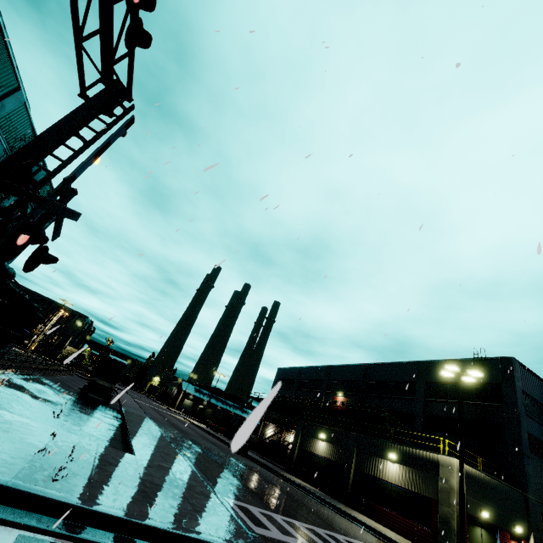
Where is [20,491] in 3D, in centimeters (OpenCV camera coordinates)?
(-391, 344, 424)

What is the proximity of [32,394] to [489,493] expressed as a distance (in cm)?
2776

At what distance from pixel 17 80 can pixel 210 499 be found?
83.6 ft

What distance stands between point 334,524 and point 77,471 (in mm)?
13137

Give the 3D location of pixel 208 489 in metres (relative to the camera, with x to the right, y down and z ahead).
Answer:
(-2.08, 7.15, 8.91)

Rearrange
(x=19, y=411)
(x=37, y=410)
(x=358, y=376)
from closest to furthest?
(x=19, y=411) → (x=37, y=410) → (x=358, y=376)

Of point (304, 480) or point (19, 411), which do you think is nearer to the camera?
point (19, 411)

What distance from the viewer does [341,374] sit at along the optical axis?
4056cm

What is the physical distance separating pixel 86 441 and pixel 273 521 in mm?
6867

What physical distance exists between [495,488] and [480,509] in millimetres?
2390

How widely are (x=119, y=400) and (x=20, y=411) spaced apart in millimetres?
22625

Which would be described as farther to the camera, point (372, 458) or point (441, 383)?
point (441, 383)

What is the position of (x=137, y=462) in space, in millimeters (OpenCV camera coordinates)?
(-4210, 5990, 8500)

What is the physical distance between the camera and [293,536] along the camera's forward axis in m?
8.73

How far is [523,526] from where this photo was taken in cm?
1777

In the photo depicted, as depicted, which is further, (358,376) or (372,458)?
(358,376)

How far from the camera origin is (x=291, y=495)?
16.7 metres

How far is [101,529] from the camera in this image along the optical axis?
4.53 meters

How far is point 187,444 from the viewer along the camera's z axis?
20.1m

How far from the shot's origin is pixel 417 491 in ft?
57.1

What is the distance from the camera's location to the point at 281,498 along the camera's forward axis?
14.3 m

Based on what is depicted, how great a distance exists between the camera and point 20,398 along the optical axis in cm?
1224

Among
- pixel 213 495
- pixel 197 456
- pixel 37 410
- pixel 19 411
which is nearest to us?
pixel 213 495
